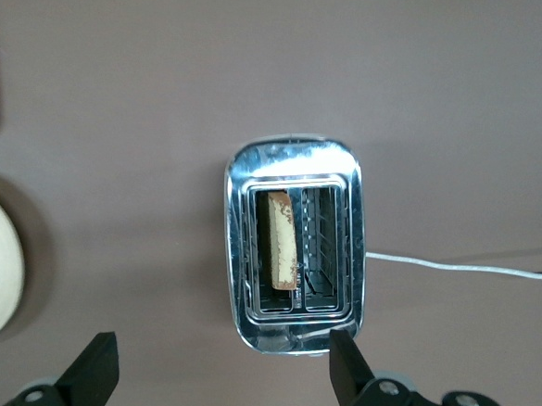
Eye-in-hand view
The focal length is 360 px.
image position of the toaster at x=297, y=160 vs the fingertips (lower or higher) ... Higher.
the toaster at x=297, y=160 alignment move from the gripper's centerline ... Right 6.7 centimeters, then up 8.2 centimeters.
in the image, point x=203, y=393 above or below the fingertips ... Below.
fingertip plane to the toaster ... 23.6 centimeters.
